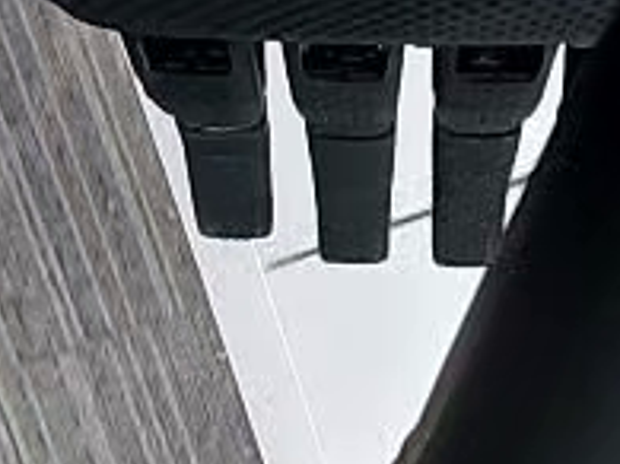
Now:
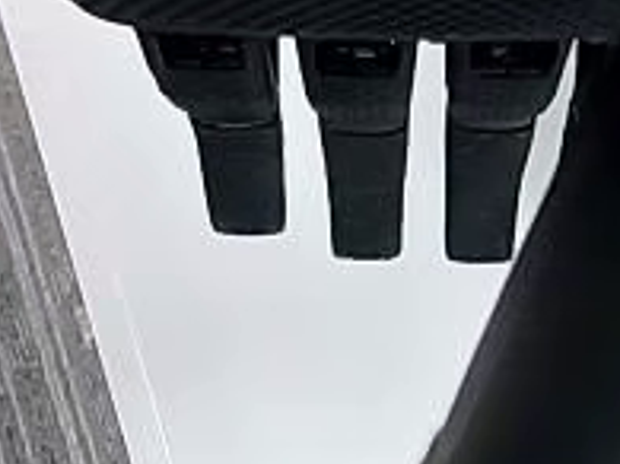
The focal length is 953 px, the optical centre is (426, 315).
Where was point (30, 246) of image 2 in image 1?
out of view
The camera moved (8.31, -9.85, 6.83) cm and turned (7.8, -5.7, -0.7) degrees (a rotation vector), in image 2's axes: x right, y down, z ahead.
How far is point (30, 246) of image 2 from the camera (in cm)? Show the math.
Same point in image 1: out of view, so can't triangulate
Depth by eye ≈ 61.8 cm
